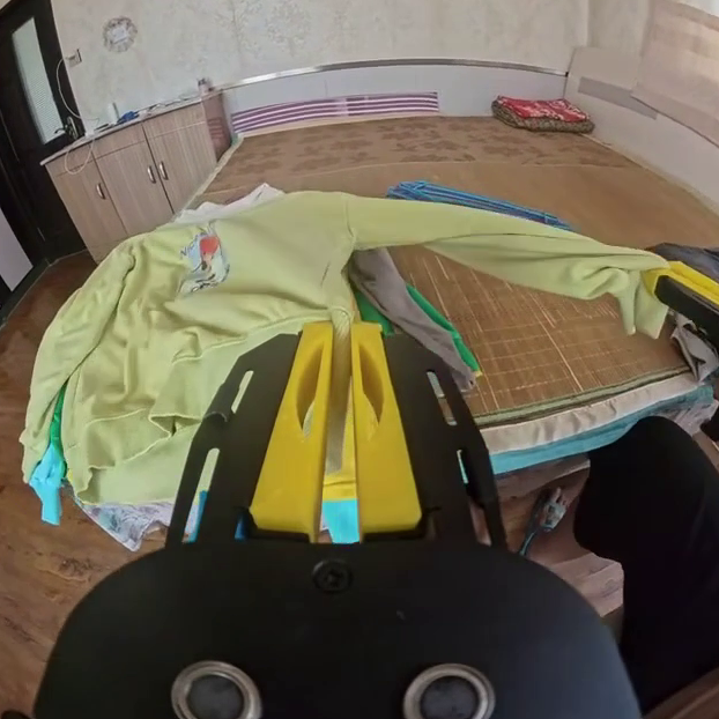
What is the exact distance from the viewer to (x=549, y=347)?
44.8 cm

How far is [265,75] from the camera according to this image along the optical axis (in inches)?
52.69

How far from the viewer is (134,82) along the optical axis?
46.60 inches

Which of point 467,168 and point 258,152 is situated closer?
point 467,168

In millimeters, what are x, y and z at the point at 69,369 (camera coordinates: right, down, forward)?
(-443, 30, 381)

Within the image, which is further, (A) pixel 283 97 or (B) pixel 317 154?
(A) pixel 283 97

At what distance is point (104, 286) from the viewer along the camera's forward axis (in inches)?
18.85

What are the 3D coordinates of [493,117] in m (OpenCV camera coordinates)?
(0.856, -1.464, 1.565)

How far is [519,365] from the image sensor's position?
43.1cm

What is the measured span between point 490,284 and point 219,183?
3.602 ft

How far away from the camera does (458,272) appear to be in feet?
1.886

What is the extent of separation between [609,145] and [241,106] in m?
2.145

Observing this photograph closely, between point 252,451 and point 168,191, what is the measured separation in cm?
194.2

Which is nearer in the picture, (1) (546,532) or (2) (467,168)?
(1) (546,532)

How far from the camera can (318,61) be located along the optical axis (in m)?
1.318

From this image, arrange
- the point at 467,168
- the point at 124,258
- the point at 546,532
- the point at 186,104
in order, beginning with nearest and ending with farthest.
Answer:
the point at 124,258 < the point at 546,532 < the point at 467,168 < the point at 186,104

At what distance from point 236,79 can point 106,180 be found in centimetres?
95.0

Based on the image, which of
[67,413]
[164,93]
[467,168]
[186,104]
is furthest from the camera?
[164,93]

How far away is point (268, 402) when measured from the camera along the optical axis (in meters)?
0.088

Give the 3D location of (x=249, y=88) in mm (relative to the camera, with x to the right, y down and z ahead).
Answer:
(-626, -1531, 1377)

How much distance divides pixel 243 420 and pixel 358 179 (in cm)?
103.5

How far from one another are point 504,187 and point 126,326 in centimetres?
103.2

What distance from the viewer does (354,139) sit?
1291 millimetres
